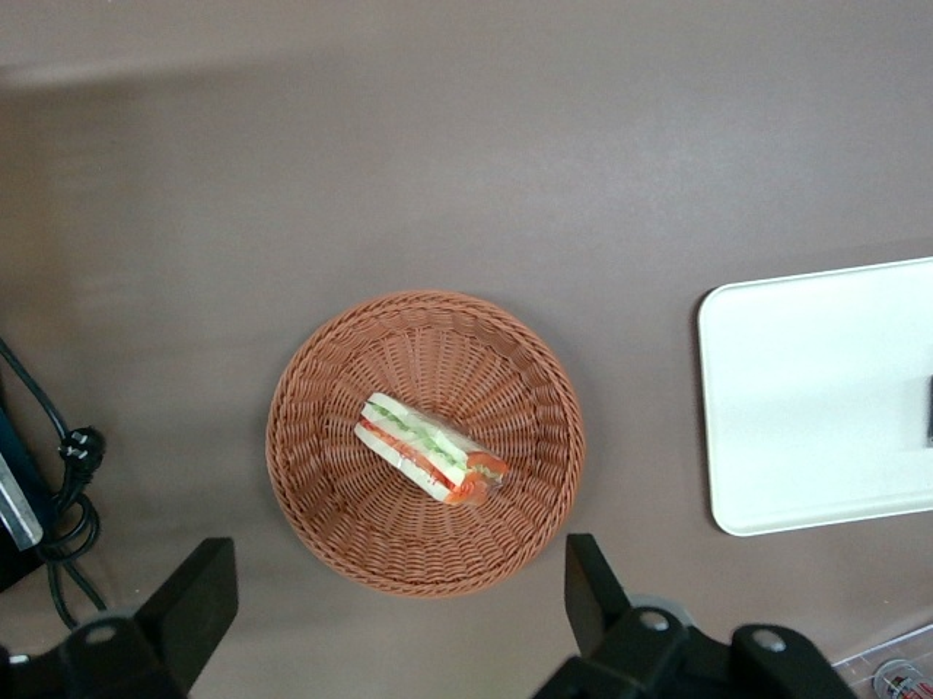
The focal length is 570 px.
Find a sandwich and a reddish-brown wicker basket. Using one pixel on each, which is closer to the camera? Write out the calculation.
Sandwich: pixel (429, 450), depth ≈ 47.0 cm
Reddish-brown wicker basket: pixel (314, 501), depth ≈ 54.6 cm
Depths: 47.0 < 54.6
Answer: sandwich
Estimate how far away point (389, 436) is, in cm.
51.0
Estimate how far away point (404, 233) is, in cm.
54.8
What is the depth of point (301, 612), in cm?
60.1
